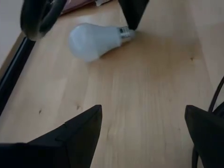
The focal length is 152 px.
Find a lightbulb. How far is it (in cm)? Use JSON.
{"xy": [92, 41], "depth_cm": 23.6}
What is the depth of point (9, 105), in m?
0.289
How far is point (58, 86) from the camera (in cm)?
27.6
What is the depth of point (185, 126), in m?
0.177
